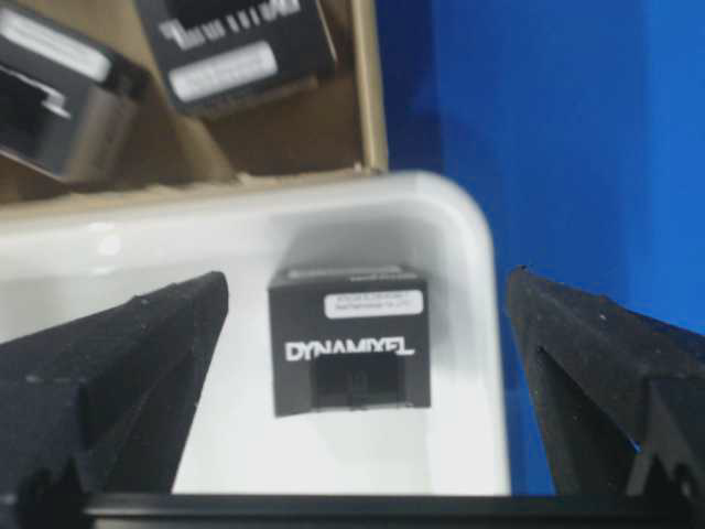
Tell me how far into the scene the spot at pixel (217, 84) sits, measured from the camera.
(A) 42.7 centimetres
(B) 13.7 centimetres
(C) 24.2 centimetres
(C)
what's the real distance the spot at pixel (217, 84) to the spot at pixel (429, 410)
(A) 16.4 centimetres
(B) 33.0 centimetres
(A)
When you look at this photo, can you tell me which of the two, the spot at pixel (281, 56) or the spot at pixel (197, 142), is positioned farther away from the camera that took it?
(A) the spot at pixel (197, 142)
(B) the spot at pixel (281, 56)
(A)
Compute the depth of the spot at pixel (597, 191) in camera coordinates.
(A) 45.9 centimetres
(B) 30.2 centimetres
(B)
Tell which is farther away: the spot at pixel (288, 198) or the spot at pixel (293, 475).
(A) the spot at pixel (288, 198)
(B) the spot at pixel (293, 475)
(B)
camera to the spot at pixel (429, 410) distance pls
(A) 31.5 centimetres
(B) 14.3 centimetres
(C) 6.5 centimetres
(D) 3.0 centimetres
(A)
